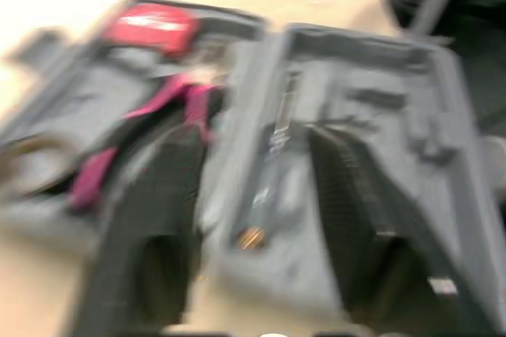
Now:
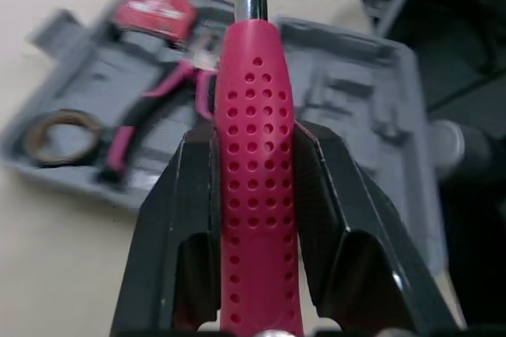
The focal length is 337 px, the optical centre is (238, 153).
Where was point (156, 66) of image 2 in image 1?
[148, 82]
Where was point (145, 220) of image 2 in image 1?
on the gripper
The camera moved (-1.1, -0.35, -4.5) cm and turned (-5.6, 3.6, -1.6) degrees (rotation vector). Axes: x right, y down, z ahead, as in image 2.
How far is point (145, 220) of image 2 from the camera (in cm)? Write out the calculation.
Match in image 1: it moves with the camera, so can't triangulate
Depth by eye: about 6.1 cm
